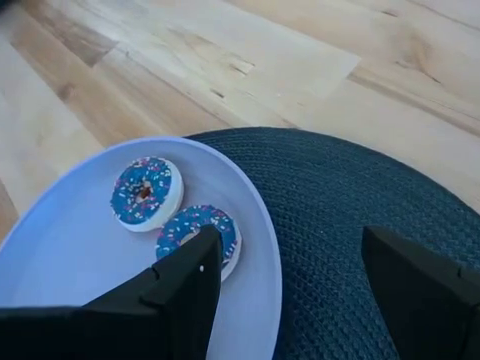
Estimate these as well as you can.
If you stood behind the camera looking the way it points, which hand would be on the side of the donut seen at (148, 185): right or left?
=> Left.
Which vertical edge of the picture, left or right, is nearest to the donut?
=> Left.
